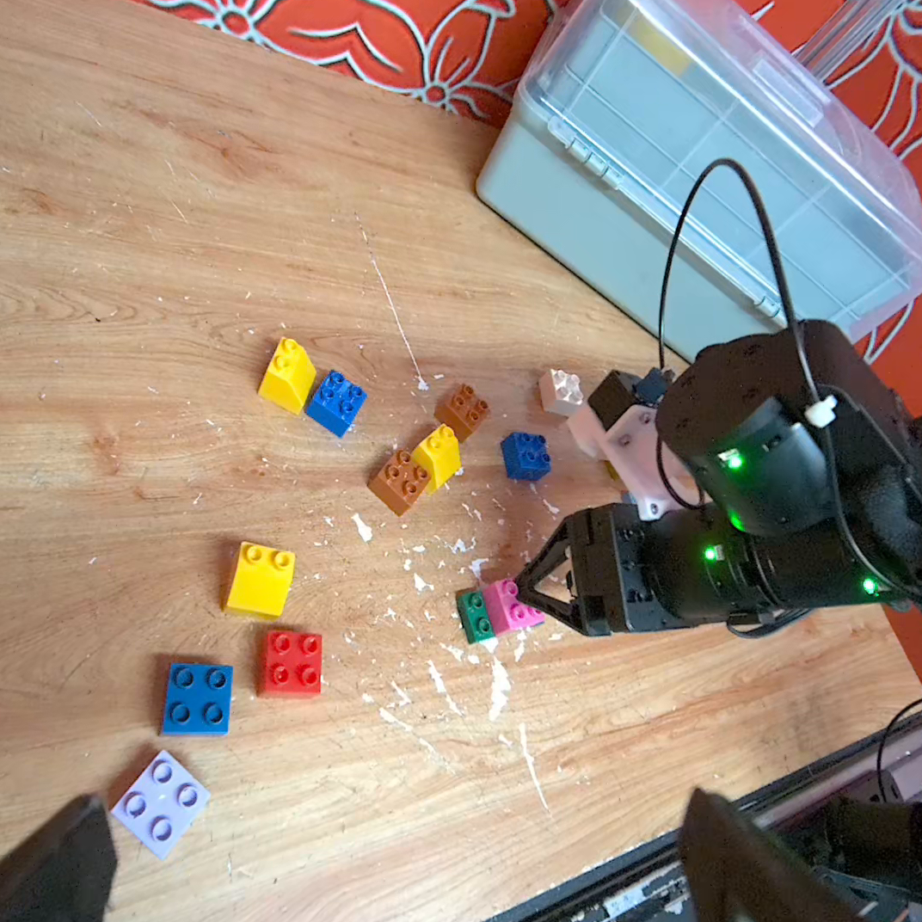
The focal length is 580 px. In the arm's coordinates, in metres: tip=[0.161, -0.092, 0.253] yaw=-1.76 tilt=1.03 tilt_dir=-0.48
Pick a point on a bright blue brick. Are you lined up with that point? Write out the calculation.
Bright blue brick: at (202, 684)
Going straight down, the gripper lands at: (189, 823)
Offset right in the picture ≈ -0.002 m
Offset up in the picture ≈ 0.060 m
Picture right, in the arm's axes = (cos(yaw), sin(yaw)) = (cos(-1.76), sin(-1.76)) = (-0.188, -0.982)
Picture up, in the arm's axes = (-sin(yaw), cos(yaw)) = (0.982, -0.188)
Move = offset right * picture right + offset up * picture up = -0.002 * (-0.188, -0.982) + 0.060 * (0.982, -0.188) = (0.059, -0.009) m
New position = tip + move = (0.161, -0.092) + (0.059, -0.009) = (0.220, -0.101) m
Distance to move = sqrt(0.059^2 + (-0.009)^2) = 0.060 m
Lined up (within 0.02 m)? 0.060 >= 0.02, so no
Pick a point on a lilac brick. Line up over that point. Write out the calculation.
Lilac brick: at (168, 798)
Going straight down, the gripper lands at: (189, 823)
Offset right in the picture ≈ -0.011 m
Offset up in the picture ≈ 0.010 m
Picture right, in the arm's axes = (cos(yaw), sin(yaw)) = (cos(-1.76), sin(-1.76)) = (-0.188, -0.982)
Picture up, in the arm's axes = (-sin(yaw), cos(yaw)) = (0.982, -0.188)
Move = offset right * picture right + offset up * picture up = -0.011 * (-0.188, -0.982) + 0.010 * (0.982, -0.188) = (0.012, 0.009) m
New position = tip + move = (0.161, -0.092) + (0.012, 0.009) = (0.173, -0.083) m
Distance to move = sqrt(0.012^2 + 0.009^2) = 0.015 m
Already lined up (within 0.02 m)? 0.015 < 0.02, so yes
